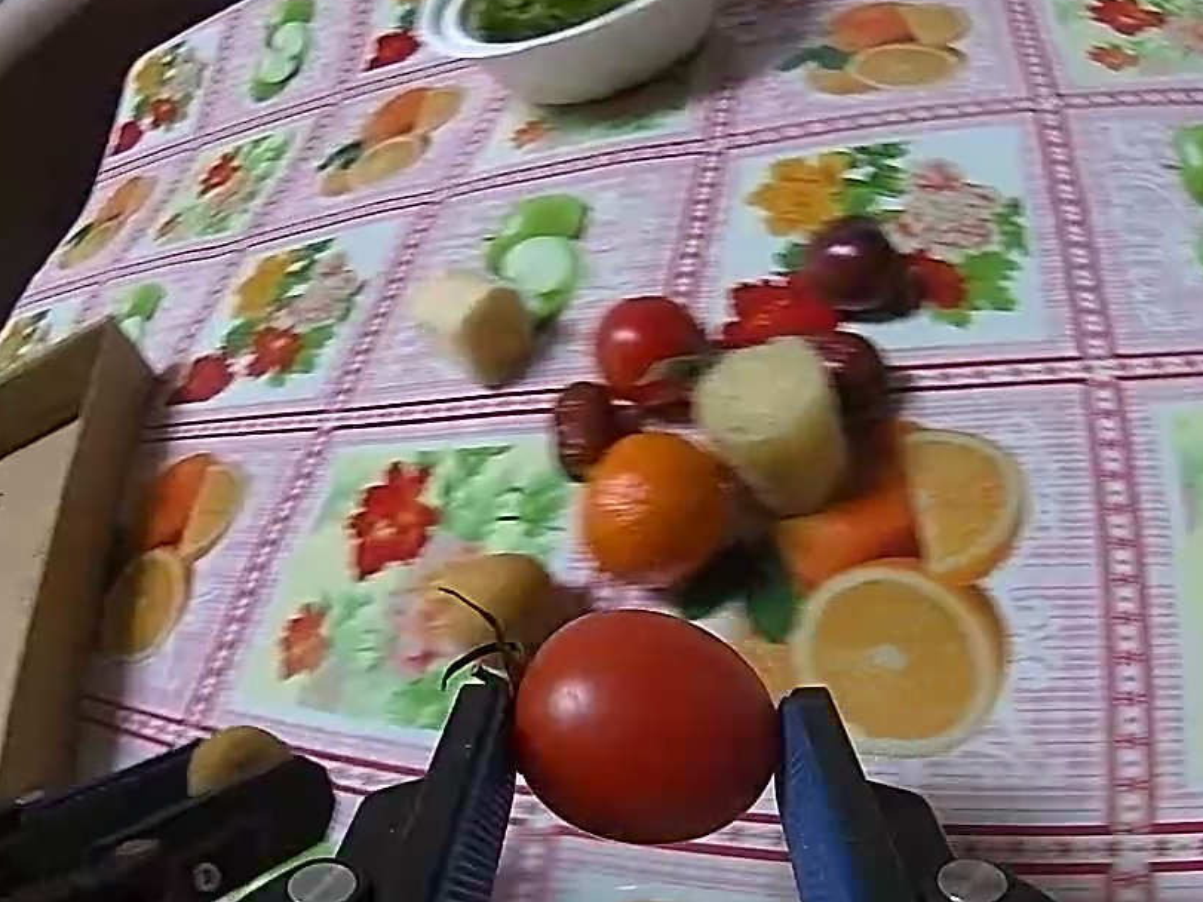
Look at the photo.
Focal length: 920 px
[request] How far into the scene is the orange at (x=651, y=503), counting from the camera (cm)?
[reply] 19.9 centimeters
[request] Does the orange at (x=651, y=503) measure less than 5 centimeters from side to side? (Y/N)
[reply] Y
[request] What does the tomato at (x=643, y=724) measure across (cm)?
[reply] 3.3 centimeters
